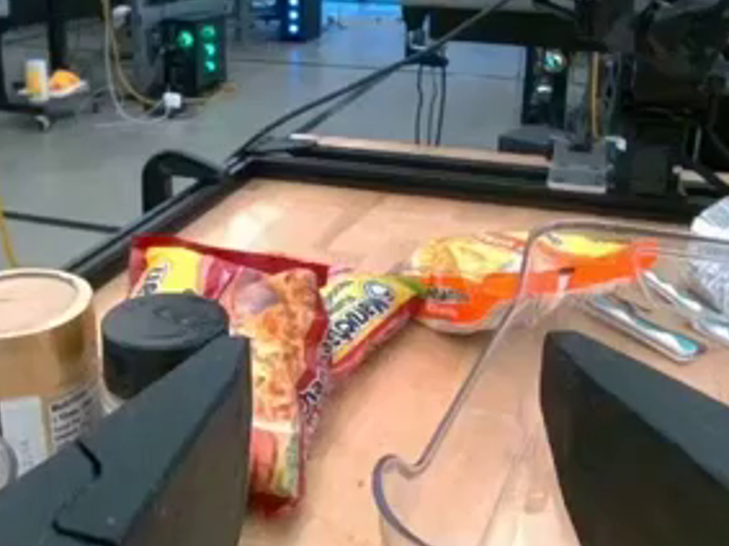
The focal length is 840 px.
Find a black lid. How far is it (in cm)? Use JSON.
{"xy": [160, 325], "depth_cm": 27.6}
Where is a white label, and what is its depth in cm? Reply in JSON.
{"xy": [39, 423], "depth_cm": 28.9}
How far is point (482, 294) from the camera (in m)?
0.466
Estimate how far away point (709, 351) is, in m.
0.500
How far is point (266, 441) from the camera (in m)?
0.358
